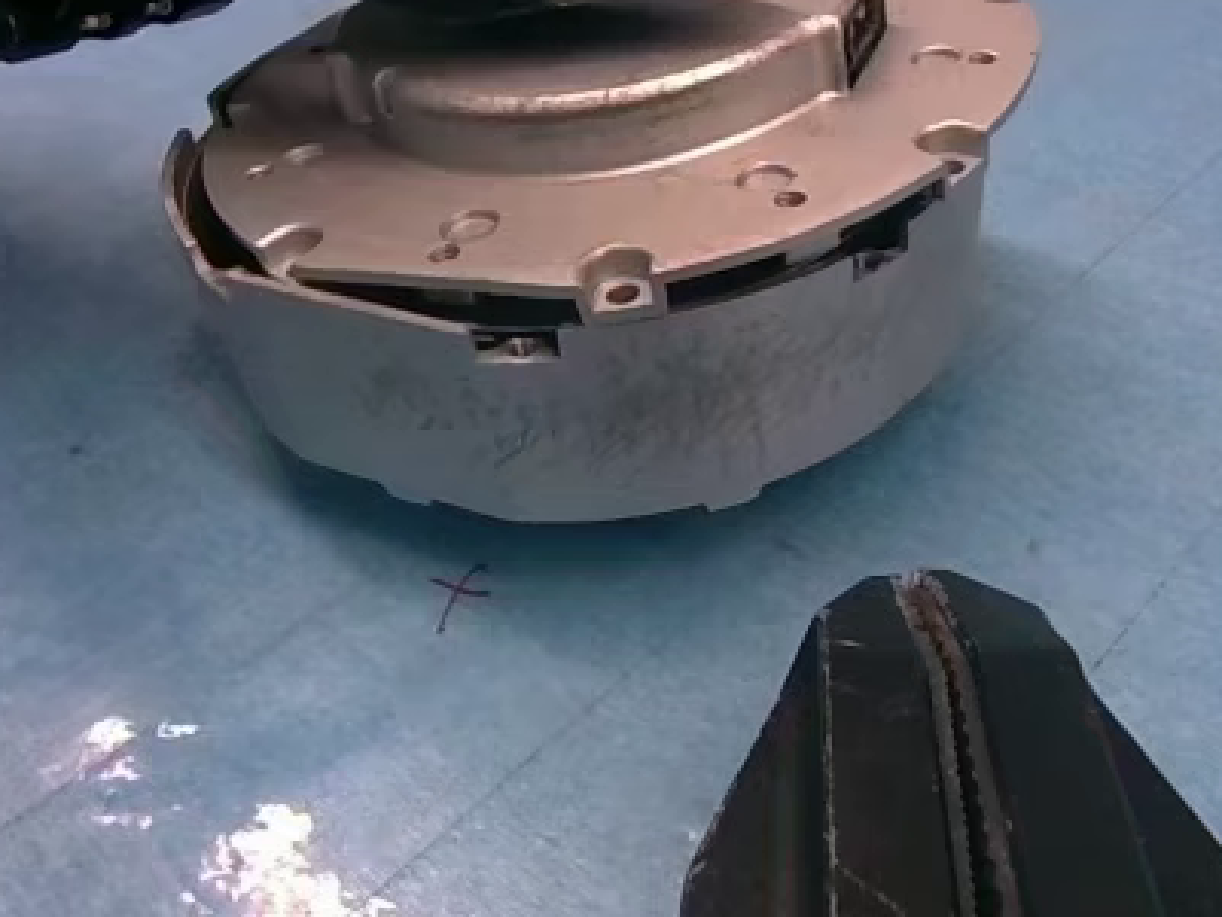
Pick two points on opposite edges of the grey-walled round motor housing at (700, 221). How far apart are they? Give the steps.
True size ≈ 7.9 cm
Edges: (215, 324), (984, 161)
Size in pixels = √((984 - 215)² + (324 - 161)²) = 786 px
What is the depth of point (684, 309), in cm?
10.8
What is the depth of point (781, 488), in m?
0.144
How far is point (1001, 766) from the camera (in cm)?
6.9
